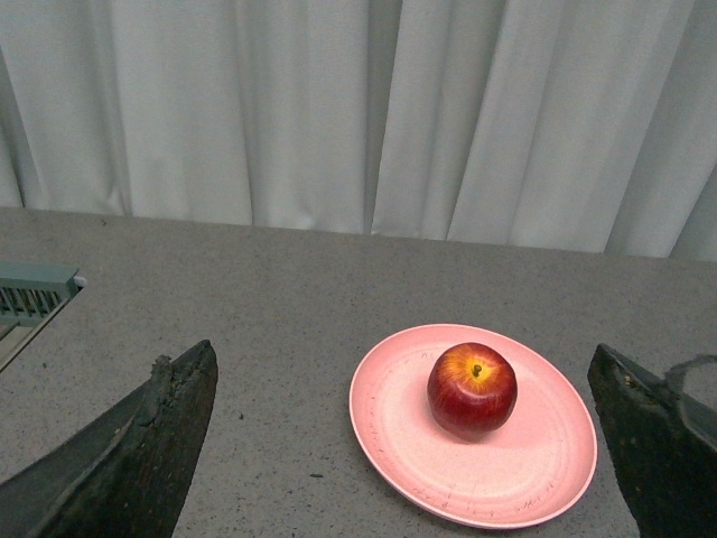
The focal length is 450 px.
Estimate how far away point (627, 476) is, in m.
0.086
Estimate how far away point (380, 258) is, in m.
0.687
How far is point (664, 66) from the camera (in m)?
0.589
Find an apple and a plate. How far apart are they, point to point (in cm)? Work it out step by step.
Apple: at (471, 388), depth ≈ 37.9 cm
Plate: at (549, 472), depth ≈ 38.5 cm
Offset across the image ≈ 10.3 cm
Depth offset = 38.5 - 37.9 = 0.6 cm
Distance = √(offset across the image² + depth offset²) = √(10.3² + 0.6²) = 10.3 cm
